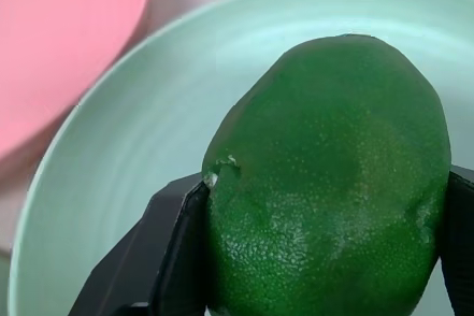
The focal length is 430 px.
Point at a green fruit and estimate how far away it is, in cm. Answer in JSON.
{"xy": [326, 167], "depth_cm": 7.5}
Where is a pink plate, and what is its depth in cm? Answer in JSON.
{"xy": [42, 22], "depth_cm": 21.8}
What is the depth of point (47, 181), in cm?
14.6
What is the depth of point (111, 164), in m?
0.154
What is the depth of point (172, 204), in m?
0.076
